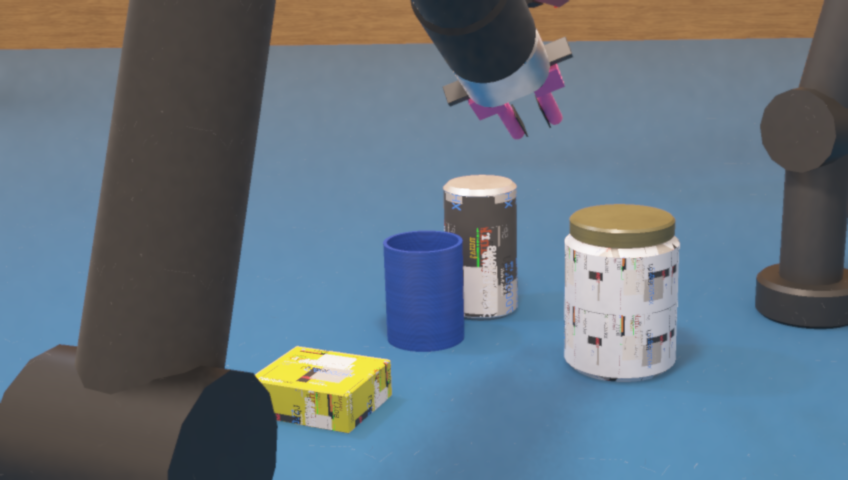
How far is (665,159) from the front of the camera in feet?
5.335

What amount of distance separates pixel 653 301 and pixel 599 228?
70mm

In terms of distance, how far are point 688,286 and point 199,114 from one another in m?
0.767

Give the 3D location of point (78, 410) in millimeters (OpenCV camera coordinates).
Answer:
(-118, 58, 375)

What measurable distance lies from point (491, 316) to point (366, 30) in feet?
7.943

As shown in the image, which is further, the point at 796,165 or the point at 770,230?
the point at 770,230

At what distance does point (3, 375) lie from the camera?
0.908 meters

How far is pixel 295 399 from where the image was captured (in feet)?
2.609

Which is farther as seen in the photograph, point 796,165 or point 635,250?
point 796,165

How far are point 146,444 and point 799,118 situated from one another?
706 millimetres

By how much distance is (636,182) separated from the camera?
1.492 metres

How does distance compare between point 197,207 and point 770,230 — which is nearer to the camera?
point 197,207

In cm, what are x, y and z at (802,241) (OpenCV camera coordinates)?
(32.7, 0.1, 94.9)

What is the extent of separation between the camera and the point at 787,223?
37.79 inches

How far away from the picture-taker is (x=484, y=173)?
1575mm

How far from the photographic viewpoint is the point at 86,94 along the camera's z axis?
247.2cm

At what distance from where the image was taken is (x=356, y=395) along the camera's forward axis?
2.588 ft

